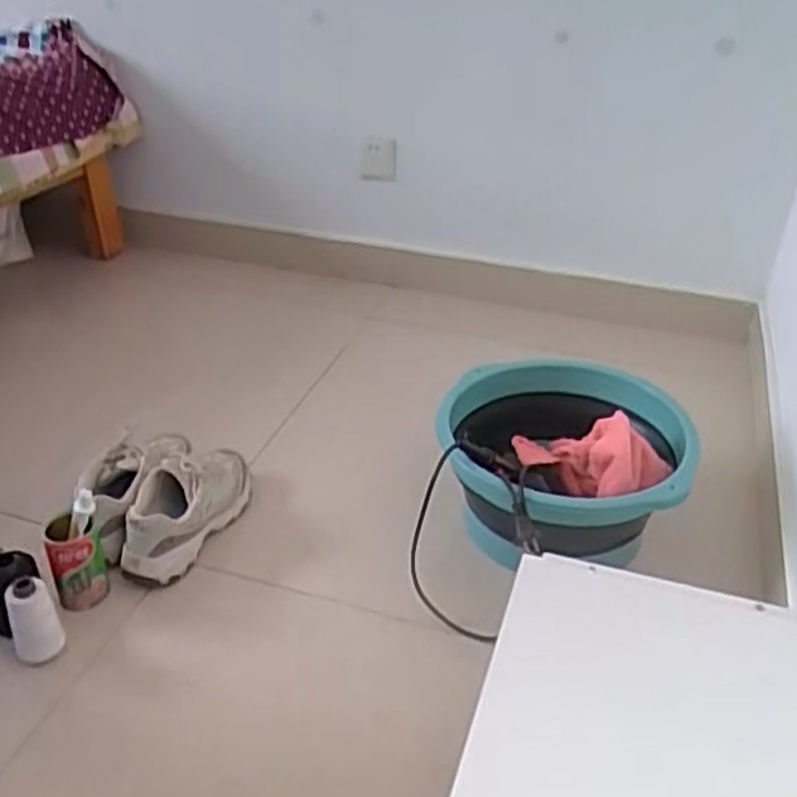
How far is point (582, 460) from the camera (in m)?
1.164
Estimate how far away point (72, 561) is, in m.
1.050
